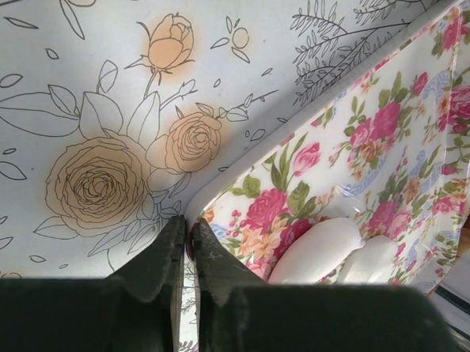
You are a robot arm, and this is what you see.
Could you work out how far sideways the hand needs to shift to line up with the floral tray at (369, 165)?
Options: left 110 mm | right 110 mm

right 110 mm

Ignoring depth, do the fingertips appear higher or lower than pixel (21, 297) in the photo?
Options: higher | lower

higher

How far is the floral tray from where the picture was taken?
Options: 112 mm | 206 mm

206 mm

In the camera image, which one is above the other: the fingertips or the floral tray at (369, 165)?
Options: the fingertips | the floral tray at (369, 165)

the floral tray at (369, 165)

